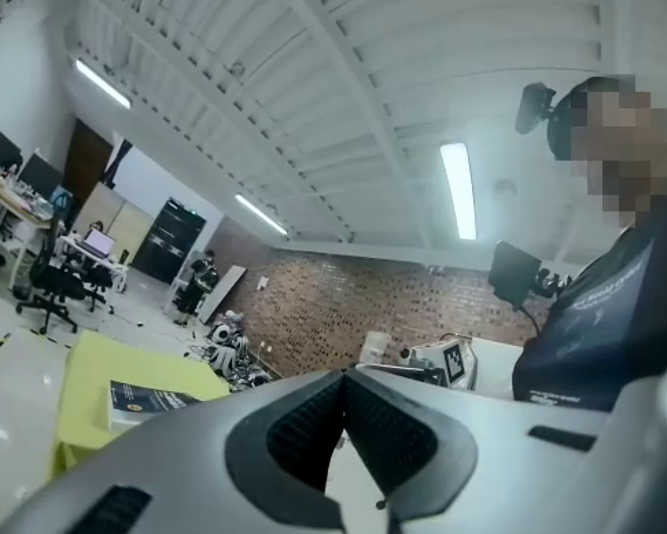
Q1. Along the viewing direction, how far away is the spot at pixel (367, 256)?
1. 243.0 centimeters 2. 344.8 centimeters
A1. 2. 344.8 centimeters

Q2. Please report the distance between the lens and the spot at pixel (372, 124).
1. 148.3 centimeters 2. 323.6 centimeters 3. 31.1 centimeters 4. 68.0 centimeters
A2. 1. 148.3 centimeters

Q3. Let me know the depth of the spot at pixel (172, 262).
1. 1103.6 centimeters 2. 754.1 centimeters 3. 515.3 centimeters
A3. 2. 754.1 centimeters

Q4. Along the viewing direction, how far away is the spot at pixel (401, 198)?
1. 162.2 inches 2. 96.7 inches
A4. 2. 96.7 inches

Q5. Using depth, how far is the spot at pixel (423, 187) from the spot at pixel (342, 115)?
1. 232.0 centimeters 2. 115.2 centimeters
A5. 2. 115.2 centimeters

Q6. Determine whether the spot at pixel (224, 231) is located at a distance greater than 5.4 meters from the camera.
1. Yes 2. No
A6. 1. Yes

